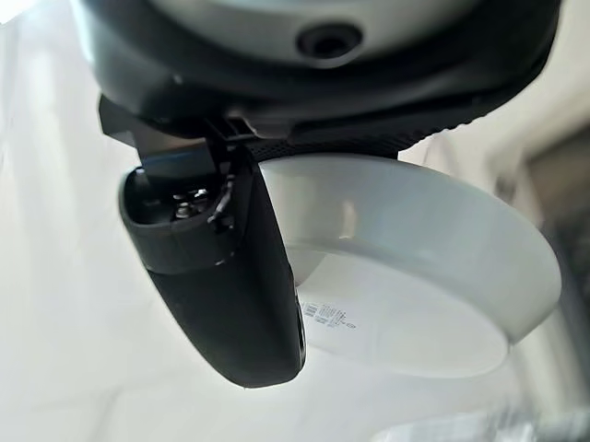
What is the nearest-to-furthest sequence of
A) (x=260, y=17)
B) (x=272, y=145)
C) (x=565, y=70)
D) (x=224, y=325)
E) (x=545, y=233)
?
1. (x=260, y=17)
2. (x=224, y=325)
3. (x=272, y=145)
4. (x=565, y=70)
5. (x=545, y=233)

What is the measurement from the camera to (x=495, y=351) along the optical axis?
0.13 meters

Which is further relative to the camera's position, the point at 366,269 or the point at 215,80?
the point at 366,269

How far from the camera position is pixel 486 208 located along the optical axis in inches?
4.70

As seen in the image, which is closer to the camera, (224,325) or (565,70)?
(224,325)

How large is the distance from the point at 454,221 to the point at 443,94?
82 millimetres

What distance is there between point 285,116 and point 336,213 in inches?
2.63

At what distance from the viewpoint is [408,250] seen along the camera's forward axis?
109 mm

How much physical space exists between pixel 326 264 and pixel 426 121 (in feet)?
0.25

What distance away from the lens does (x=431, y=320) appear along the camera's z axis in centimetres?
13.0

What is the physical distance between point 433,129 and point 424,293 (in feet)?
0.24

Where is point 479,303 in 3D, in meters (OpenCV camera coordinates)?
(0.075, 0.029, 0.113)

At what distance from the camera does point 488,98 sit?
4.8 cm

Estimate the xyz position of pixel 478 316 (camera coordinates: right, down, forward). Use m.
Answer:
(0.076, 0.035, 0.114)

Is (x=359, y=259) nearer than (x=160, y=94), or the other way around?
(x=160, y=94)

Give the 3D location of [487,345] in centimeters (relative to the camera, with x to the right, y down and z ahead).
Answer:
(9.2, 5.5, 13.2)

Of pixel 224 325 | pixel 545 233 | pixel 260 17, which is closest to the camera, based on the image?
pixel 260 17

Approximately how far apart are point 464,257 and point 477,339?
4.6 cm

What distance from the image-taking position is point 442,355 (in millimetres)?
157

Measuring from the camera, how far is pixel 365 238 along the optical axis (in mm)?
111

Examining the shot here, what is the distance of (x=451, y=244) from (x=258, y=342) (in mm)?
86

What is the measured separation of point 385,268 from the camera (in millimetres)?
111

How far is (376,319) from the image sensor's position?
14.4 cm
